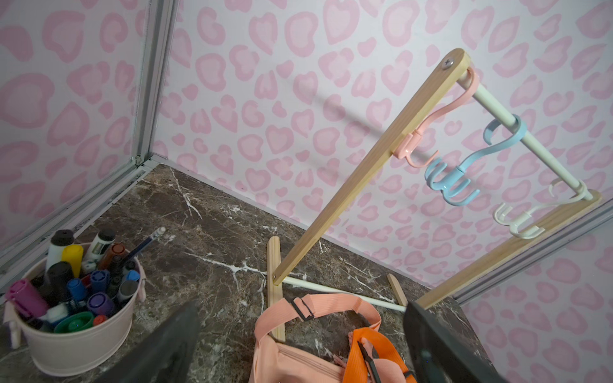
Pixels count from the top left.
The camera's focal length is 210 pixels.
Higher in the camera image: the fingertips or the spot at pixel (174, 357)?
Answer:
the fingertips
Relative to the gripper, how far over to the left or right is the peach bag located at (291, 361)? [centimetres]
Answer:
left by 1.3 centimeters
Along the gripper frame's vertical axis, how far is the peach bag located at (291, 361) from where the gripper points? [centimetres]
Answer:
down by 29.6 centimeters
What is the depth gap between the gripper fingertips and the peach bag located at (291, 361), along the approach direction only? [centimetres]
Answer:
12.9 centimeters
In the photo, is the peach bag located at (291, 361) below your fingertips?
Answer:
yes
